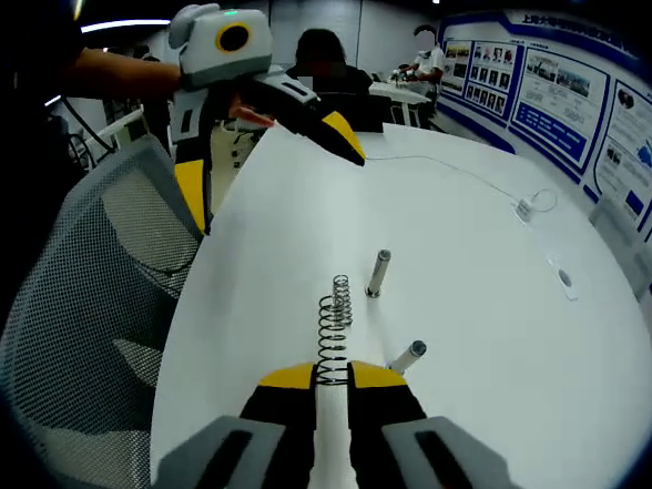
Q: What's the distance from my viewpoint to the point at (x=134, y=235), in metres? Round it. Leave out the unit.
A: 0.21
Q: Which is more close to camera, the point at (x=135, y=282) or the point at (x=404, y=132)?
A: point at (x=135, y=282)
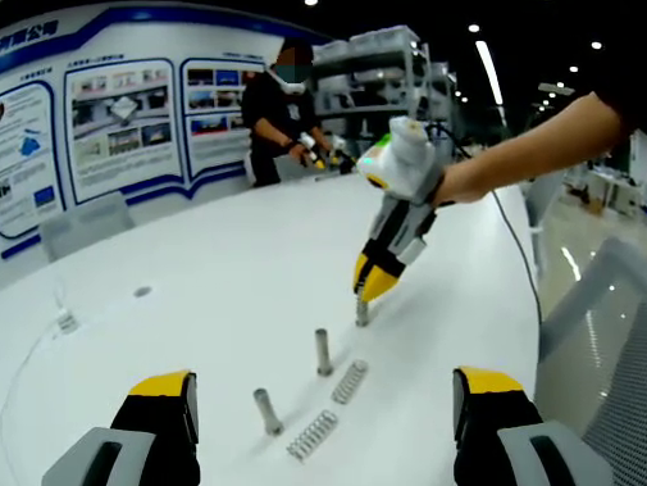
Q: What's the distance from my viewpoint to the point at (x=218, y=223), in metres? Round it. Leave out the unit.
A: 0.80
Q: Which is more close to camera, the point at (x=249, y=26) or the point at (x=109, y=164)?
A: point at (x=109, y=164)
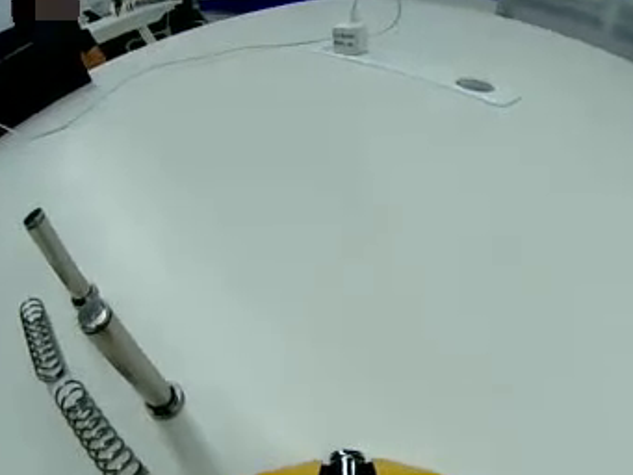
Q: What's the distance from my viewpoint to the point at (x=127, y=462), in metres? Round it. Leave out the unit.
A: 0.11
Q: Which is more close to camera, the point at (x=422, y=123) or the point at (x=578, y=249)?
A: point at (x=578, y=249)
